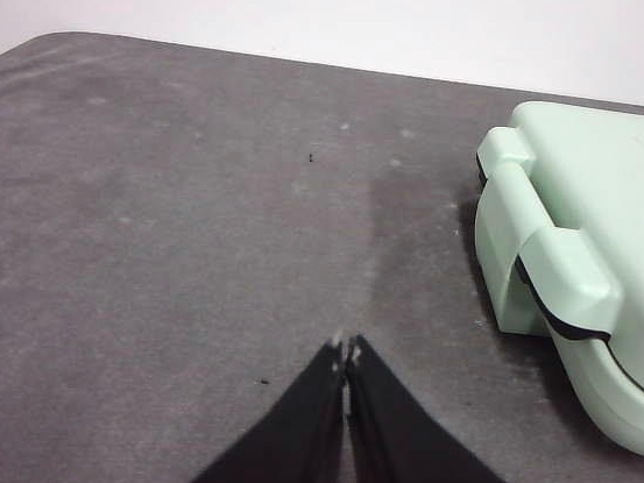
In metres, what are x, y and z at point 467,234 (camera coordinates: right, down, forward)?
(0.107, -0.005, 0.385)

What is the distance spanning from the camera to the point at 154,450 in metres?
0.23

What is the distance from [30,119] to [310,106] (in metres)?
0.26

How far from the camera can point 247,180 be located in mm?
415

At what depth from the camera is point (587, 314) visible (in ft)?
0.72

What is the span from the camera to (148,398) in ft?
0.81

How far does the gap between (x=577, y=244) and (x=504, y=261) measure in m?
0.05

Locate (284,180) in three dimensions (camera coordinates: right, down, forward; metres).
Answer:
(-0.030, -0.048, 0.421)

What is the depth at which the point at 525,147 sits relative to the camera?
32.8 centimetres

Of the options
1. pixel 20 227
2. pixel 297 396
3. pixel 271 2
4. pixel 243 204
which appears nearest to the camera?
pixel 297 396

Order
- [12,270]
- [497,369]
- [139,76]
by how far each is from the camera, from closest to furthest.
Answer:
[497,369], [12,270], [139,76]

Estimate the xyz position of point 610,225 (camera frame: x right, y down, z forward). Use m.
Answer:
(0.134, -0.008, 0.241)

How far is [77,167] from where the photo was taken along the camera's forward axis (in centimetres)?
40.5

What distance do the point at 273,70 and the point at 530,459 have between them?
1.748 feet

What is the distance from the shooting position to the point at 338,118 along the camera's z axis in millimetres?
543

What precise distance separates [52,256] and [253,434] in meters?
0.28

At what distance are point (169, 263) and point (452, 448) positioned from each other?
10.72 inches

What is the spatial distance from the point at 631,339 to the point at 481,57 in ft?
1.82

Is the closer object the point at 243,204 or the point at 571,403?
the point at 571,403

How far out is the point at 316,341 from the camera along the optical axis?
284 millimetres

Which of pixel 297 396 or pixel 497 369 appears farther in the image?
pixel 497 369

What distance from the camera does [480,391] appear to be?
267mm

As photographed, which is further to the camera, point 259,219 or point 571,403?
point 259,219
